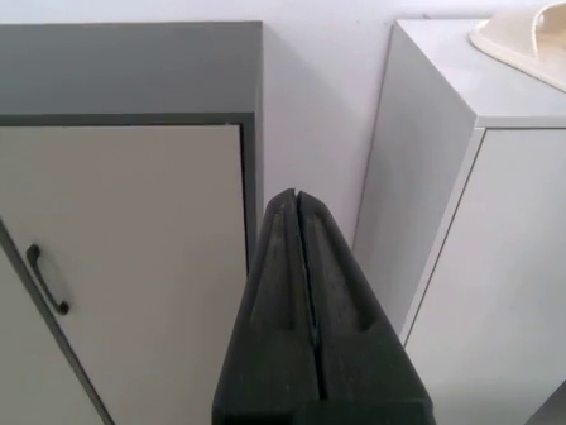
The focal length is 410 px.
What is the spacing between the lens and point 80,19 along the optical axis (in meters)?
0.52

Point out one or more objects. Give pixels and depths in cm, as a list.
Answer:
- dark handle (43, 283): 41.8 cm

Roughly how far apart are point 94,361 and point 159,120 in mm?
372

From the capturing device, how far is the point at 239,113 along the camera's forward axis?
0.32 metres

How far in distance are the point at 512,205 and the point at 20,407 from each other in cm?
71.7

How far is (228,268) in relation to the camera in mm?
420

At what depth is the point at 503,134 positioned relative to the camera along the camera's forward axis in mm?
328

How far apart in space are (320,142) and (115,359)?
412 mm

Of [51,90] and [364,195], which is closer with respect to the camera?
[51,90]

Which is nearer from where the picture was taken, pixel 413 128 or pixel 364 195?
pixel 413 128

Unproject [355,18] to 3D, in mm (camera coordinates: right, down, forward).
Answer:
(87, -237, 529)

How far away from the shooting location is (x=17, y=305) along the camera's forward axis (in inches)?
18.13

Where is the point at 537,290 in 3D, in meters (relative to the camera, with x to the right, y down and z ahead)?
(0.261, 0.080, 0.447)

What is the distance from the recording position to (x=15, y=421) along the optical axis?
2.156 feet

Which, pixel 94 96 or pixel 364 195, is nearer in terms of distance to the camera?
pixel 94 96

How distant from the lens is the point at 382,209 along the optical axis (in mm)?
575

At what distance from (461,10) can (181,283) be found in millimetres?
463

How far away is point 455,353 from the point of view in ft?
1.72
